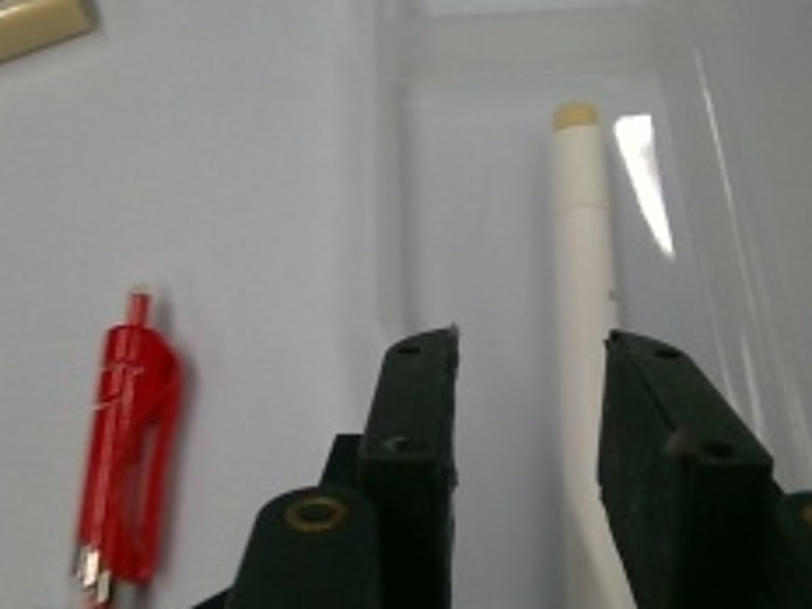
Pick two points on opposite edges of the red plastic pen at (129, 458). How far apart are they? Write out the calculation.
Physical span: about 1.5 cm
Edges: (90, 453), (170, 464)
Apparent span = sqrt((170 - 90)^2 + (464 - 453)^2) = 81 px
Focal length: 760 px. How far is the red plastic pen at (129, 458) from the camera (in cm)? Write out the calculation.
Distance = focal length * physical span / apparent span = 760 * 1.5 / 81 = 14.1 cm
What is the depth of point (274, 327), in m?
0.165
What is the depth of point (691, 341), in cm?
16.1
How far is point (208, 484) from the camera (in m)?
0.152
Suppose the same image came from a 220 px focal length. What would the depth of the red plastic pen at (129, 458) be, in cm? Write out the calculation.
Distance = focal length * physical span / apparent span = 220 * 1.5 / 81 = 4.1 cm
